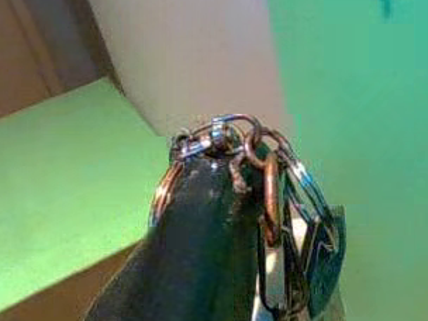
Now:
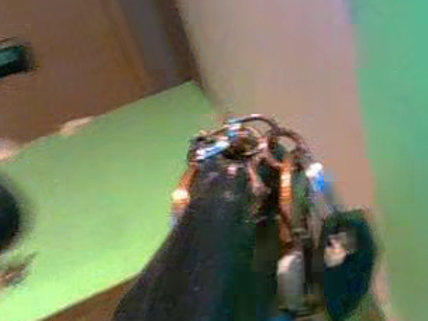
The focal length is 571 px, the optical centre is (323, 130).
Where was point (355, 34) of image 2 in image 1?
[265, 14]
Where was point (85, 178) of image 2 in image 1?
out of view
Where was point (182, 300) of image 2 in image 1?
on the gripper
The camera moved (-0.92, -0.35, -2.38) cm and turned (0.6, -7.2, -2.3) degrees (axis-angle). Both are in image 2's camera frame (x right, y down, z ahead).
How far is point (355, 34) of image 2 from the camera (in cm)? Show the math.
In image 1: (265, 14)
Lens distortion: small
Corrected for the turn = (265, 14) rotated by (-0.6, 7.2, 2.3) degrees = (342, 20)
Parallax in y = 20 - 34 = -14 px
Pixels from centre = 20 - 130 = -110 px
Depth = (focal length * move down - pixels from centre * move ahead) / parallax = (571 * (-0.35) - (-110) * (-2.38)) / (-14) = (-199.85 - 261.8) / (-14) = -461.65 / (-14) = 33.0 cm
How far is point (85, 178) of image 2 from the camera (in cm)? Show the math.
In image 1: out of view, so can't triangulate
Depth: about 93.3 cm
